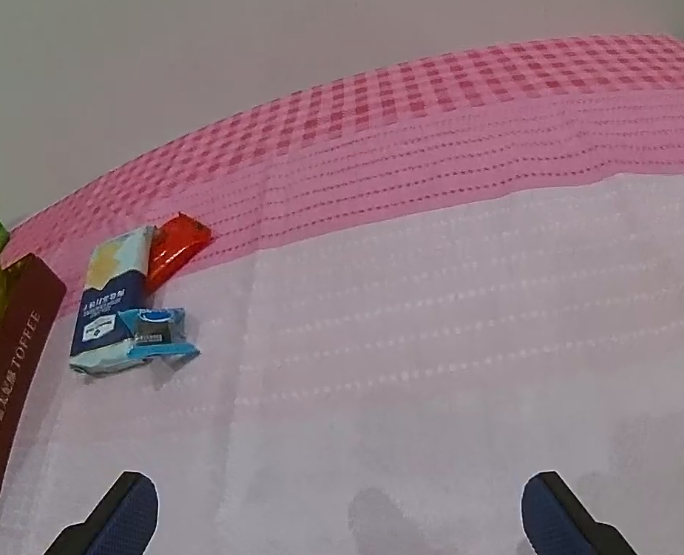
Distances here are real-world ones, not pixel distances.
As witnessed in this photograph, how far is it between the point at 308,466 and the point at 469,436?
7.1 centimetres

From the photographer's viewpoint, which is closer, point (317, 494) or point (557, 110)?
point (317, 494)

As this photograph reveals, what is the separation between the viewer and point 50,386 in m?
0.294

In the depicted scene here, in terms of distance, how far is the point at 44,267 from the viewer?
14.51 inches

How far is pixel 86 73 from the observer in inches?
19.20

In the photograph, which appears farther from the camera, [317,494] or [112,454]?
[112,454]

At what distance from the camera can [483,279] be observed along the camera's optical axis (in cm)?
22.7

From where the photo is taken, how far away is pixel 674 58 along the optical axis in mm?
358

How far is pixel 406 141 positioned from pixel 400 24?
211mm

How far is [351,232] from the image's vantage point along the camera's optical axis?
29.0 centimetres

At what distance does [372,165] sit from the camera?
0.341m

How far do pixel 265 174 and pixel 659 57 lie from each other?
1.434ft

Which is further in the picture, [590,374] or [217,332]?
[217,332]

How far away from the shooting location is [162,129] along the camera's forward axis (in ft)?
1.822

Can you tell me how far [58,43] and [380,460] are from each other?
0.612 meters

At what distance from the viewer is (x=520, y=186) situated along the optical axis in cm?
27.1

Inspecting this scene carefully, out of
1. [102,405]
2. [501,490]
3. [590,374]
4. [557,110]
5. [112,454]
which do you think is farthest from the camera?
[557,110]

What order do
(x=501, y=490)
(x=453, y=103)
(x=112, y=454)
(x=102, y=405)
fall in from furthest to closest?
(x=453, y=103) → (x=102, y=405) → (x=112, y=454) → (x=501, y=490)

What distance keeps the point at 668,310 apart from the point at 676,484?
0.283 ft

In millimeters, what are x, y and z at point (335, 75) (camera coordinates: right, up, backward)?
(-7, 243, -507)

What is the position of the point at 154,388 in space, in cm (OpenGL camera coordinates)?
(-11.4, -6.4, -25.2)

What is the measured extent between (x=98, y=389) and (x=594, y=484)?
0.292m

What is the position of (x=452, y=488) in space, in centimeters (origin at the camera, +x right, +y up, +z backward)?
(4.3, -8.0, -15.8)
